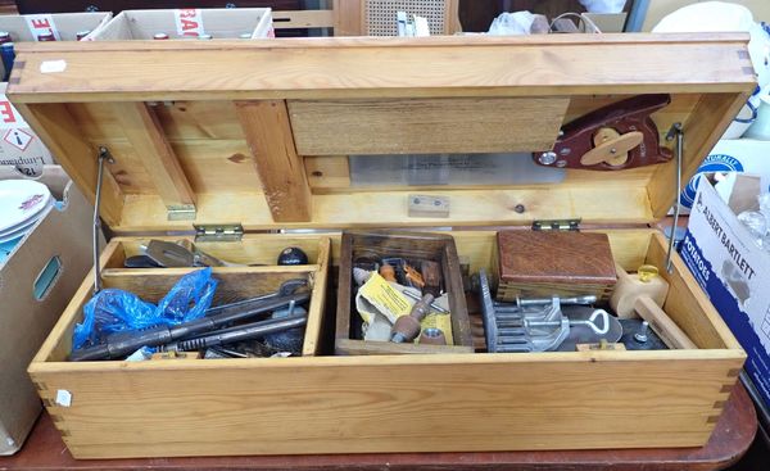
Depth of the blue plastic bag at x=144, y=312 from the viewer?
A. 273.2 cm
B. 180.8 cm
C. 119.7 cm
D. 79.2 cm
D
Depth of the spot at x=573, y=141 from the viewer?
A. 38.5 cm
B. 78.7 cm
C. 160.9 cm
B
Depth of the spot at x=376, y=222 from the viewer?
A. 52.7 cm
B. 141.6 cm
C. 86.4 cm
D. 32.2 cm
C
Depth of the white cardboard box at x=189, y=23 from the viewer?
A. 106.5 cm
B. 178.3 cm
A
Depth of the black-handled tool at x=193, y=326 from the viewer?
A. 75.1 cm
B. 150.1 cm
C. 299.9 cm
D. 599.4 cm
A
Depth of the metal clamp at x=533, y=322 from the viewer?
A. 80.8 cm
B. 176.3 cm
A
